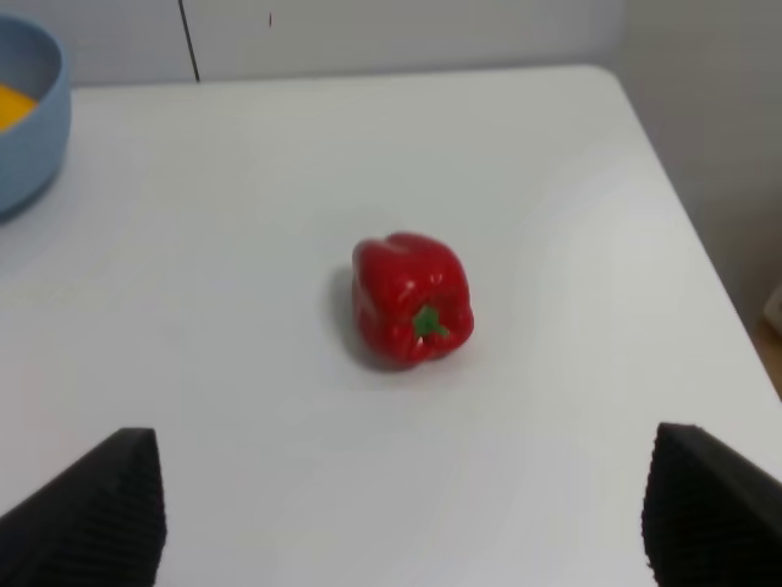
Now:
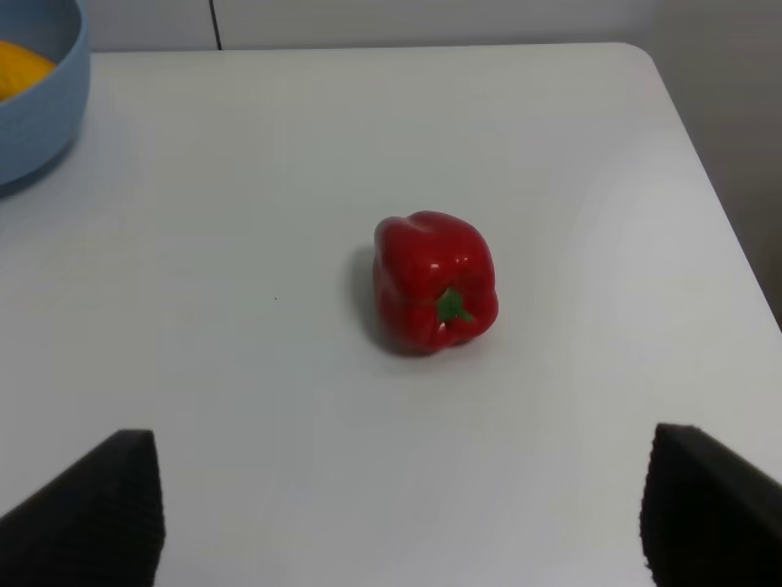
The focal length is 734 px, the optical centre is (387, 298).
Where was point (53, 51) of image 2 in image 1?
[32, 89]
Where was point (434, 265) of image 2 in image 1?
[410, 284]
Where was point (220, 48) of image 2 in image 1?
[198, 80]
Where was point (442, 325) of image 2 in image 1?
[420, 341]
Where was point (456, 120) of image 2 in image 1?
[429, 142]
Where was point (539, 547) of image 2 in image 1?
[519, 552]
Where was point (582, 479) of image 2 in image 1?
[559, 485]
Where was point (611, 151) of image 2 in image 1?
[579, 167]
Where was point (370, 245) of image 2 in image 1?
[349, 265]
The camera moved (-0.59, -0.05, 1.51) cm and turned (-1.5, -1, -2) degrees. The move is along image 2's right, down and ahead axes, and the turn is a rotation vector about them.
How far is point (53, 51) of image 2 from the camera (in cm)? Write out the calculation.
In image 1: (32, 89)
Lens distortion: small
Corrected for the turn = (32, 89) rotated by (1.5, 1, 2) degrees = (53, 58)
Parallax in y = 58 - 51 = 7 px, too small to triangulate
Depth ~ 56.6 cm
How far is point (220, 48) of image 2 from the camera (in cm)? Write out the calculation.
In image 1: (198, 80)
Lens distortion: small
Corrected for the turn = (198, 80) rotated by (1.5, 1, 2) degrees = (218, 54)
Parallax in y = 54 - 48 = 6 px, too small to triangulate
Depth ~ 67.2 cm
